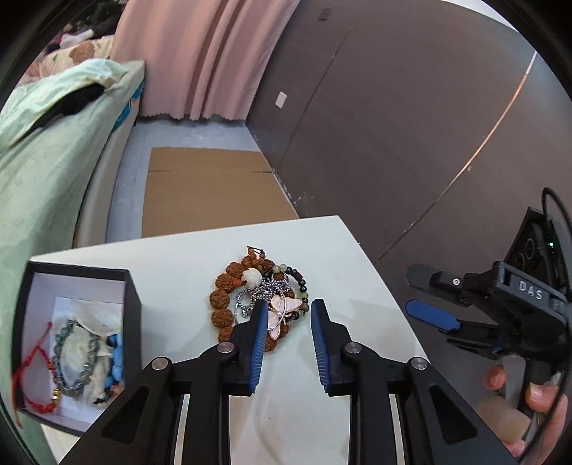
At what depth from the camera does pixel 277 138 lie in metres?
1.128

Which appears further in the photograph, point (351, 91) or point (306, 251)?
point (351, 91)

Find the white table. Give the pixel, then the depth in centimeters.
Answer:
(179,265), 19.8 centimeters

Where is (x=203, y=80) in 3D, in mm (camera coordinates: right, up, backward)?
(-513, 1028, -980)

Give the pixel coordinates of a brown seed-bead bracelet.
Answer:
(220, 299)

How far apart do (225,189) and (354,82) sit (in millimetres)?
727

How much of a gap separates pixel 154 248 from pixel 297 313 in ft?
0.515

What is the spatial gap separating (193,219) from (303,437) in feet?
2.615

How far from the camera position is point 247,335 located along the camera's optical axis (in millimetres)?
87

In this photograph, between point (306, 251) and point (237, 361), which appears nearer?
point (237, 361)

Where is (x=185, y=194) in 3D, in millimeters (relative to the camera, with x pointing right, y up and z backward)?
(-434, 229, -842)

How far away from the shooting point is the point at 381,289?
28.2 centimetres

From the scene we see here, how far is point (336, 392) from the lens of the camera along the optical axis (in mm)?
64

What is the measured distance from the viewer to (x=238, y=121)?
147.7cm

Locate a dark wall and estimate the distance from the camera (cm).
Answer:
(393, 125), 55.7 cm

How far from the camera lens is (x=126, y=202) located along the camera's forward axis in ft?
2.283

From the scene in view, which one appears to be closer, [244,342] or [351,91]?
[244,342]

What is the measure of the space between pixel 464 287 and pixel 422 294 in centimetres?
52.2

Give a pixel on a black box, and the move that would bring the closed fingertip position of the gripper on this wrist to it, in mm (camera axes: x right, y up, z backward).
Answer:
(132,304), offset (-110, -5, 6)

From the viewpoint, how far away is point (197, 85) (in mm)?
998

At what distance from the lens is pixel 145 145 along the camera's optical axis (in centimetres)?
94.1

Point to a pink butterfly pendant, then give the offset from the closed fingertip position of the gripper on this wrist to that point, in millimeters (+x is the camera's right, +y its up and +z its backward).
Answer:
(282, 309), offset (-4, -18, -54)
